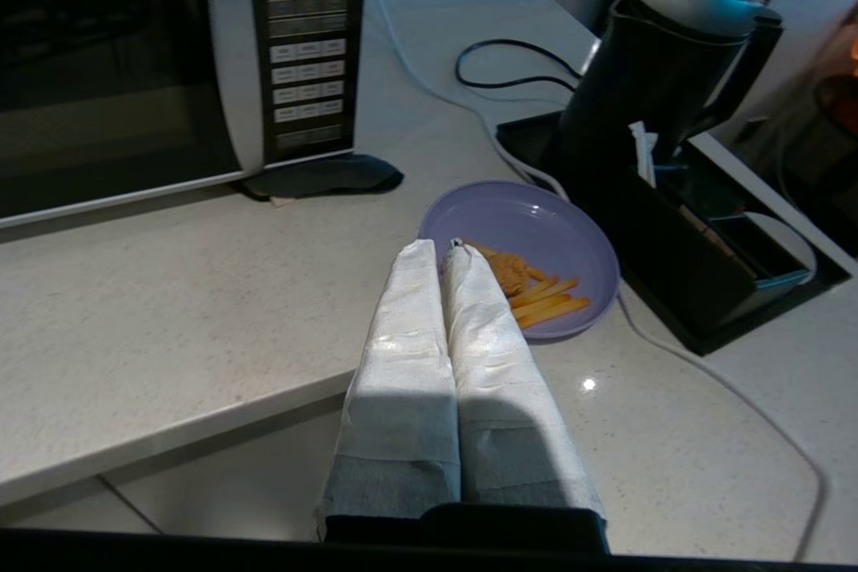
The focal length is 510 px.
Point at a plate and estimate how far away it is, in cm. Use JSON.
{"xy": [507, 215], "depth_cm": 54.9}
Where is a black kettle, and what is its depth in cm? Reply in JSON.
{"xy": [673, 42], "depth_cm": 43.7}
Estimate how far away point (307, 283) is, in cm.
47.6
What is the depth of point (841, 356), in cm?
49.3
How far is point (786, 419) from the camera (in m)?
0.446
